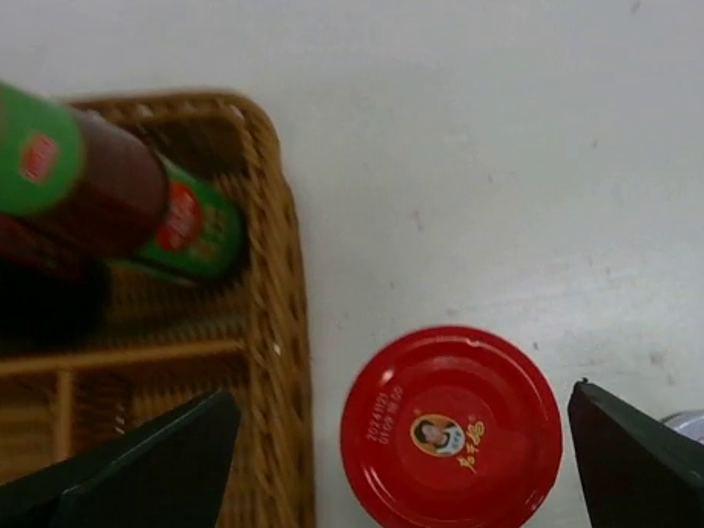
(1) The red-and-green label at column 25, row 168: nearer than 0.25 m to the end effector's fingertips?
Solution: Yes.
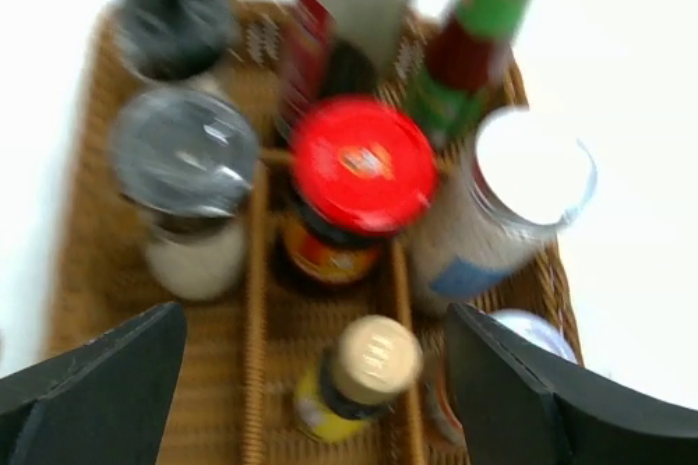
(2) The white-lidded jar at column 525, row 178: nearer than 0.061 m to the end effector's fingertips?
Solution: No.
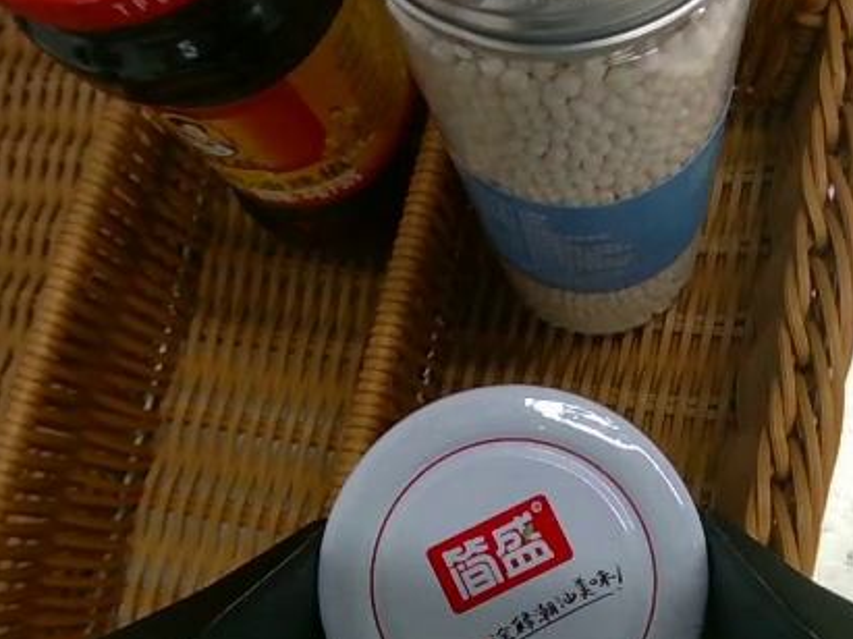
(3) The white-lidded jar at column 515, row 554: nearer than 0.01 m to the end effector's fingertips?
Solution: No.
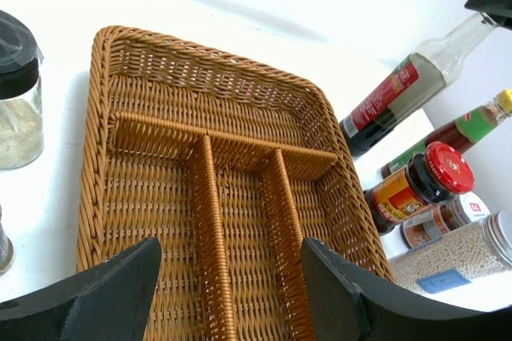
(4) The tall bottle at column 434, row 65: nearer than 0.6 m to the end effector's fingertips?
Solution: Yes.
